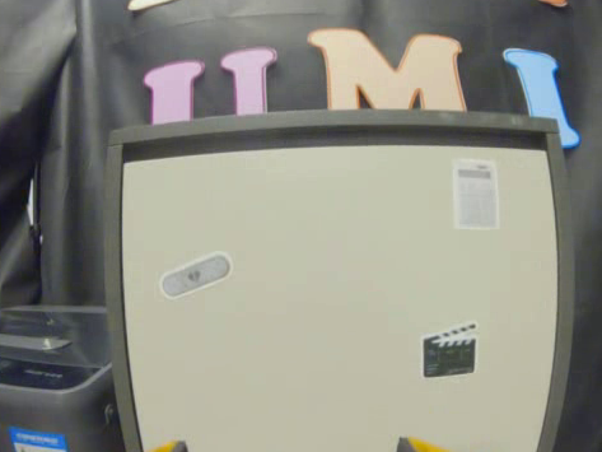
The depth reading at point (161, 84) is 25 in.
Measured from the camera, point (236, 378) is 8 in away.
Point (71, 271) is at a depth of 25 in.
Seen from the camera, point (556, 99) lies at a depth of 23 in.
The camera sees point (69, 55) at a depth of 26 in.
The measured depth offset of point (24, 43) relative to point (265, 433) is 14 in.
